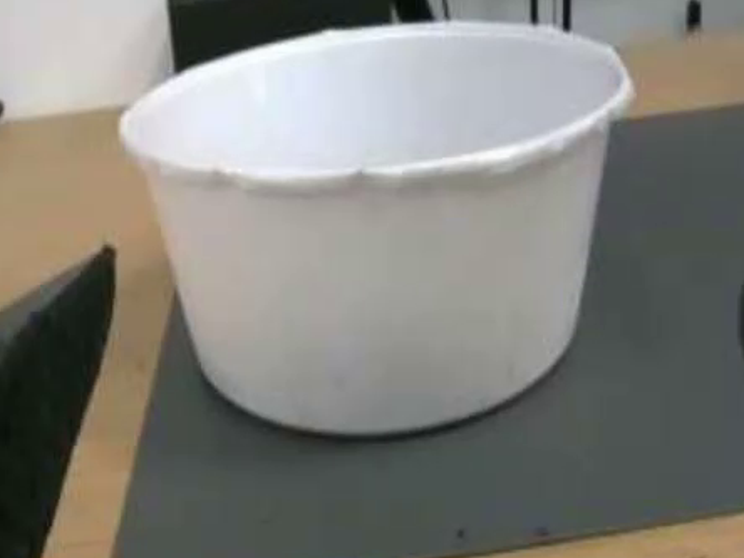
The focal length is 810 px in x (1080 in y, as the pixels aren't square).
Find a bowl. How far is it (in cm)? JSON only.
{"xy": [379, 217], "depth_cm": 28.1}
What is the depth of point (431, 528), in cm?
28.7
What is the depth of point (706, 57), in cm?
78.7
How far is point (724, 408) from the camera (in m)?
0.326
